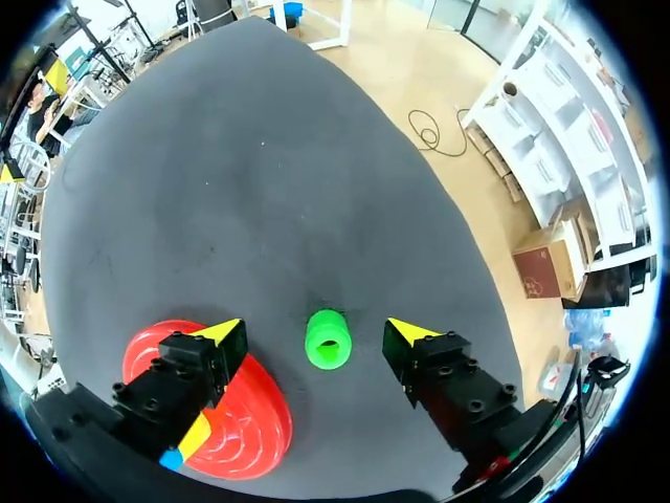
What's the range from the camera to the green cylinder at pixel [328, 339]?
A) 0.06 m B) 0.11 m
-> B
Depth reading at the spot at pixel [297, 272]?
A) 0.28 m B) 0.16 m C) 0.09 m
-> B
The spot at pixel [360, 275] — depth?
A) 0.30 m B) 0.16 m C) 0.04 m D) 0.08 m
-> B
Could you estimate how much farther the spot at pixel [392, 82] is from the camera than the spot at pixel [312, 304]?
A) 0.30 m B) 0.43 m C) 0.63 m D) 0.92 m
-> D
